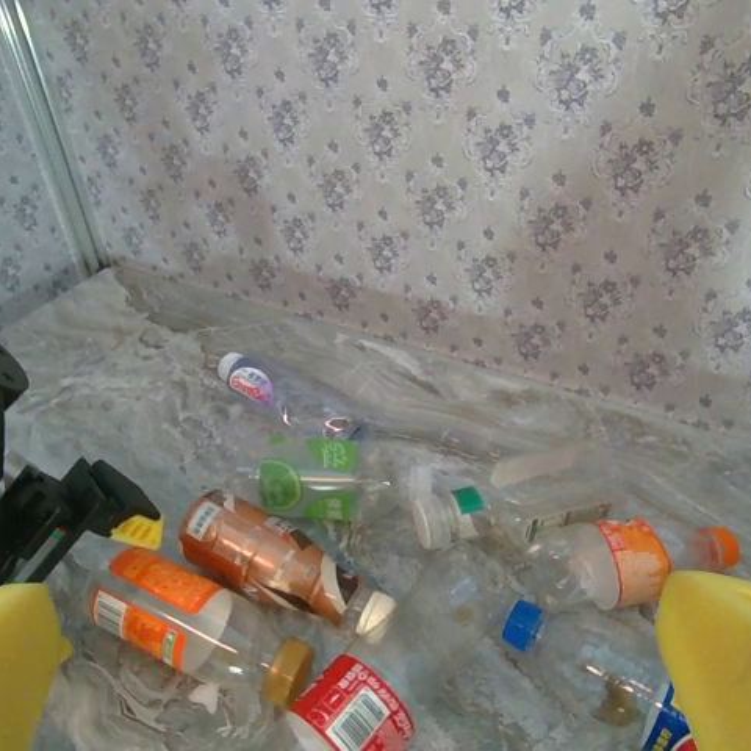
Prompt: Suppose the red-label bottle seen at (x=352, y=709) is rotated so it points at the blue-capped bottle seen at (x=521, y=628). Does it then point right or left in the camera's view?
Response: Right

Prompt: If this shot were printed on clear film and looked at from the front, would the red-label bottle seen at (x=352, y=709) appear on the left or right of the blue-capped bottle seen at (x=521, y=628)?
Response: Left

